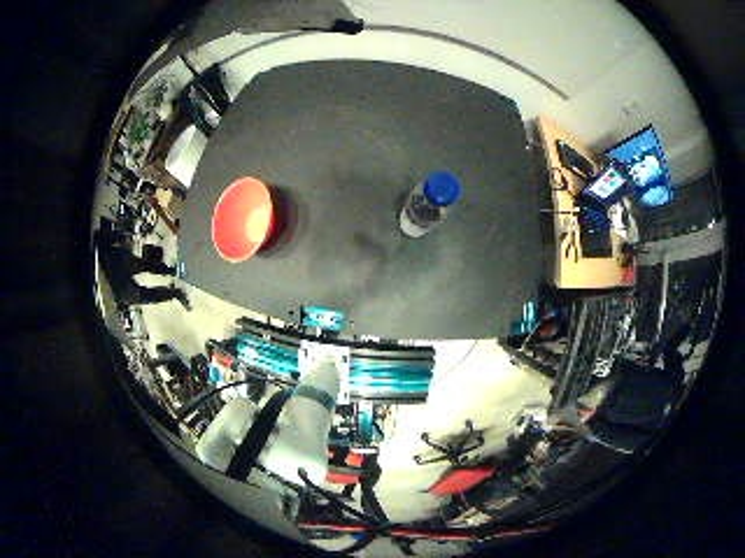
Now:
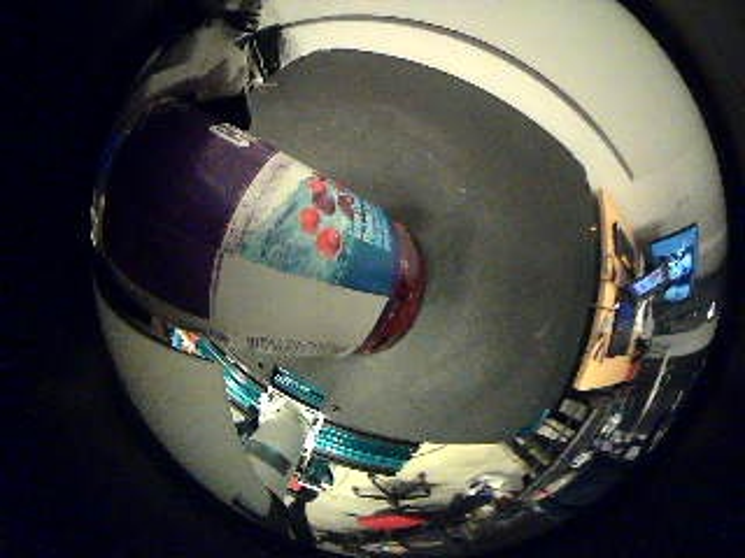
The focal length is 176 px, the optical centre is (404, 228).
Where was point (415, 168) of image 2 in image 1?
[368, 138]
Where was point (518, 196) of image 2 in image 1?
[450, 138]
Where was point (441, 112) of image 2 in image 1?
[380, 92]
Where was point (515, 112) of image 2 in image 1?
[445, 73]
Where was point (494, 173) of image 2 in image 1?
[428, 126]
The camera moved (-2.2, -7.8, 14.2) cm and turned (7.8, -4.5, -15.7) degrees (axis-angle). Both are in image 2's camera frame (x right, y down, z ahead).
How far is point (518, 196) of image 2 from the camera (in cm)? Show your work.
Same point in image 1: (450, 138)
Lens distortion: too large to triangulate
Estimated depth ≈ 34.4 cm
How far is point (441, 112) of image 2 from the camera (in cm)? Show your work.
Same point in image 1: (380, 92)
Lens distortion: too large to triangulate
Estimated depth ≈ 41.1 cm
